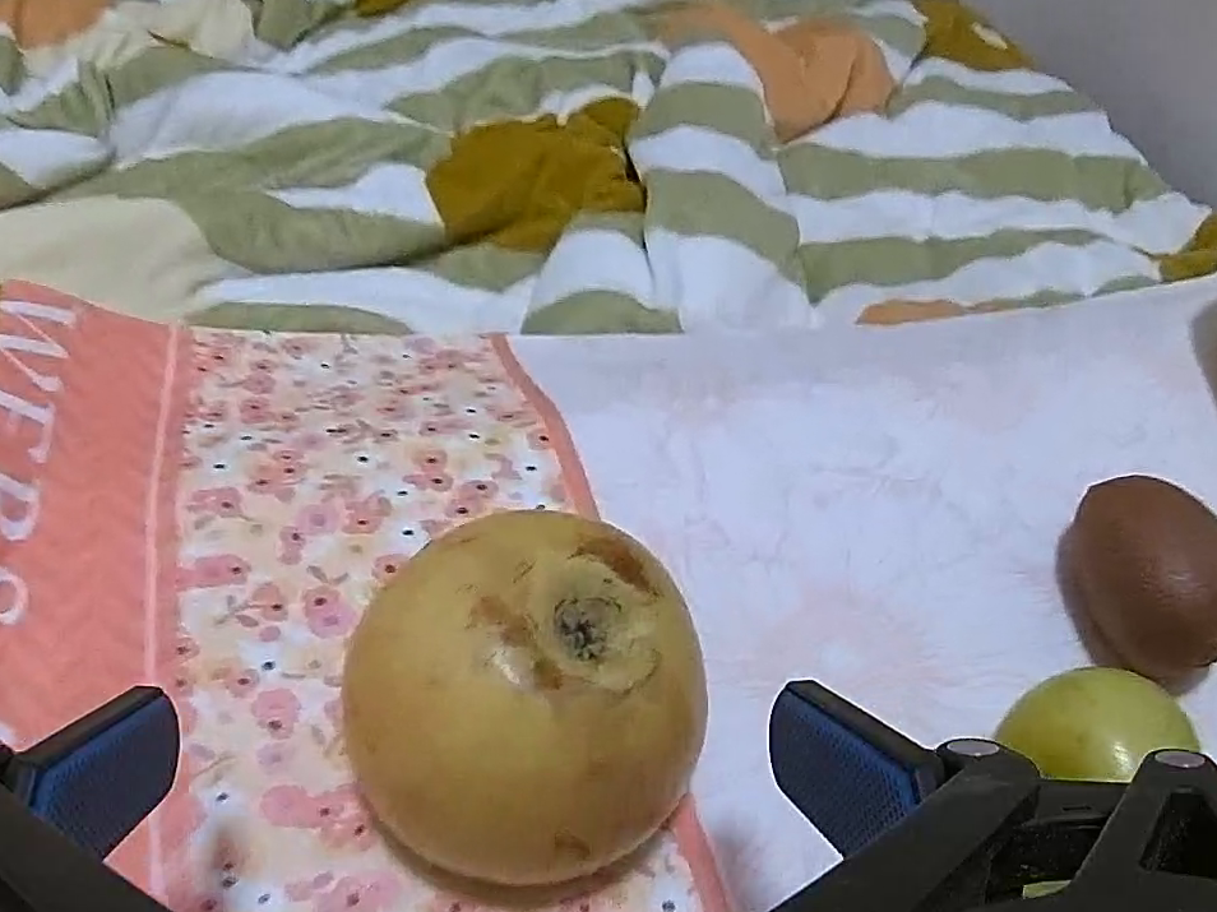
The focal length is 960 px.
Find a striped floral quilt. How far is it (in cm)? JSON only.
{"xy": [246, 126], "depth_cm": 69.3}
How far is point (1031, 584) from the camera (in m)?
0.235
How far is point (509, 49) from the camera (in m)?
0.807
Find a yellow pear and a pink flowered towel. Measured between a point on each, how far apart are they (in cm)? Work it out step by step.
Yellow pear: pixel (523, 697), depth: about 15.2 cm
Pink flowered towel: pixel (272, 484), depth: about 25.2 cm
Difference across the image: about 7.1 cm
Depth difference = 25.2 - 15.2 = 10.0 cm
Straight-line distance = sqrt(difference across the image^2 + depth difference^2) = sqrt(7.1^2 + 10.0^2) = 12.3 cm
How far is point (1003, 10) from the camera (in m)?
1.105
